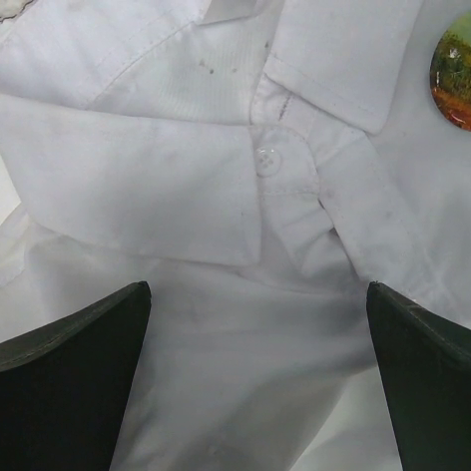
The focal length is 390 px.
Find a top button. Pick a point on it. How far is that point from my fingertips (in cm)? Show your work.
Where the fingertips would meet: pixel (256, 293), depth ≈ 14.9 cm
Top button: pixel (268, 159), depth ≈ 15.0 cm
Forward = object depth - fingertip depth = 15.0 - 14.9 = 0.1 cm
Right of the fingertips ≈ 0.5 cm
Down from the fingertips ≈ -5.1 cm
Straight-line distance = √(forward² + right² + down²) = √(0.1² + 0.5² + (-5.1)²) = 5.1 cm
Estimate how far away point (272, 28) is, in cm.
14.3
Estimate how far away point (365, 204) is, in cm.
15.4
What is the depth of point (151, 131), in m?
0.135
